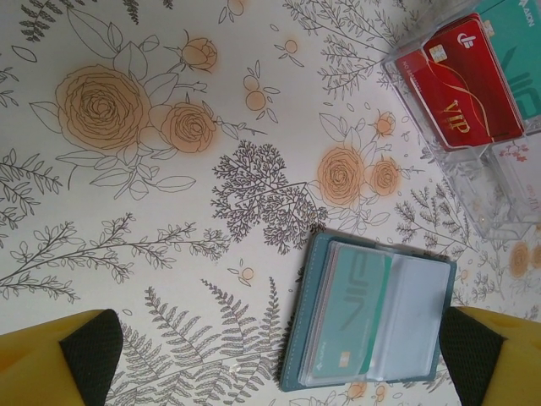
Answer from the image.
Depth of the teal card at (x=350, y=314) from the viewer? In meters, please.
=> 0.226m
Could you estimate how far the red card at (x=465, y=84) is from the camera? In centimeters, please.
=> 22.5cm
